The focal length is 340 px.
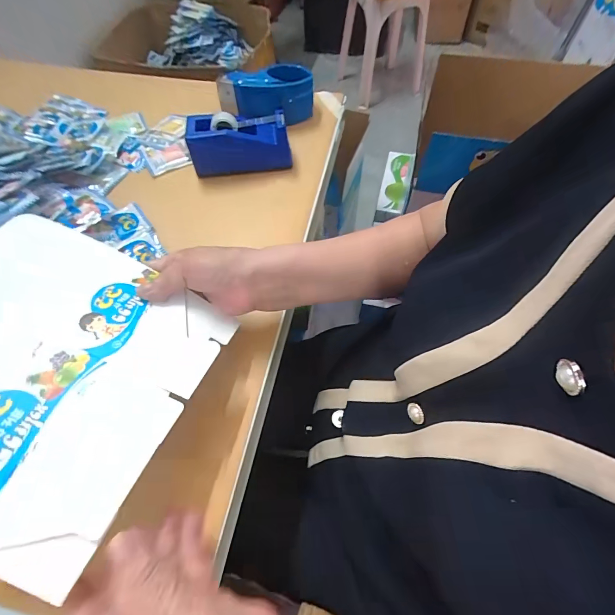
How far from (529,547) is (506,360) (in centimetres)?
9.4

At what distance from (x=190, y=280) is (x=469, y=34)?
7.754 ft

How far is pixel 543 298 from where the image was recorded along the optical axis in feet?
0.62

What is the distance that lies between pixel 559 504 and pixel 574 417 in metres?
0.04

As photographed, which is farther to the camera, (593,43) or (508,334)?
(593,43)

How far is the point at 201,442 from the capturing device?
34.1 centimetres

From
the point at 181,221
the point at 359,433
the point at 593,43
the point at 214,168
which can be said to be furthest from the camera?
the point at 593,43

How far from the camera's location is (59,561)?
21.5 cm

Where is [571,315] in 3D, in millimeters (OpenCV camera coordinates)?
(131, 4, 170)

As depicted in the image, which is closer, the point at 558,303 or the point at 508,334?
the point at 558,303

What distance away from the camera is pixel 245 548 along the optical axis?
0.43 meters

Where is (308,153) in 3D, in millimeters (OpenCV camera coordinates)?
(1, -315, 702)

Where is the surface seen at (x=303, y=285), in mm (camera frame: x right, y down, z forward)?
(-5, -22, 352)

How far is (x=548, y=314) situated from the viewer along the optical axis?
7.19 inches

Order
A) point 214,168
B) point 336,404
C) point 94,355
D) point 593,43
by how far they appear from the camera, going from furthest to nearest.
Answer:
point 593,43 > point 214,168 > point 336,404 > point 94,355

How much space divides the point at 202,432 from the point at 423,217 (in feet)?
1.07

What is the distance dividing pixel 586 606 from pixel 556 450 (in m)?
0.06

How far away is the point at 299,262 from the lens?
0.35 meters

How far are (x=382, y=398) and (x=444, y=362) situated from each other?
10.6 cm

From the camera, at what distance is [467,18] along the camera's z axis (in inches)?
70.95

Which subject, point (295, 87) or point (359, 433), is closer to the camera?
point (359, 433)

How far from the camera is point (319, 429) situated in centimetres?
43.4

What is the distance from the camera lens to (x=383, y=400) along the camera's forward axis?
0.33 meters
